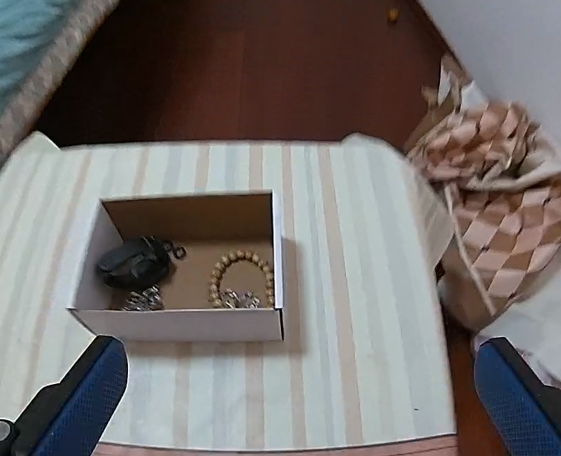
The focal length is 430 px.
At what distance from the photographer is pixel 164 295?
1.356 ft

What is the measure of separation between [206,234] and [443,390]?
28.1 centimetres

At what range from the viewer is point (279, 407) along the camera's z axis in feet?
1.14

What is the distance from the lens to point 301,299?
0.41 metres

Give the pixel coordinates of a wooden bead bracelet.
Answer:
[238, 275]

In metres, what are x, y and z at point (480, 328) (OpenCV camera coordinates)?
(0.380, 0.194, 0.738)

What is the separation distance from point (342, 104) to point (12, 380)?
1.19 metres

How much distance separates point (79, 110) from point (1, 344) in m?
1.18

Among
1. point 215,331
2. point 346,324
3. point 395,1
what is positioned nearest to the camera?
point 215,331

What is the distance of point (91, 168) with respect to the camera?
20.63 inches

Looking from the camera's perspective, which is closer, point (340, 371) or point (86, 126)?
point (340, 371)

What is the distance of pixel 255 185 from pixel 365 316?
200mm

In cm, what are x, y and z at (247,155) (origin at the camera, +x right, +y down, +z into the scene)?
(-4.1, -9.0, 52.4)

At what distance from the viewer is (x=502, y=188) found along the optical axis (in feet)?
2.50

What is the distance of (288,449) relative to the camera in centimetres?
32.4

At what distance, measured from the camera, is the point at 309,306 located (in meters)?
0.40

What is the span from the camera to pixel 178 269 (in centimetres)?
43.0

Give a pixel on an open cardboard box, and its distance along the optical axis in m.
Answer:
[179,325], 0.350 m

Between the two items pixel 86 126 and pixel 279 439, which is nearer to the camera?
pixel 279 439
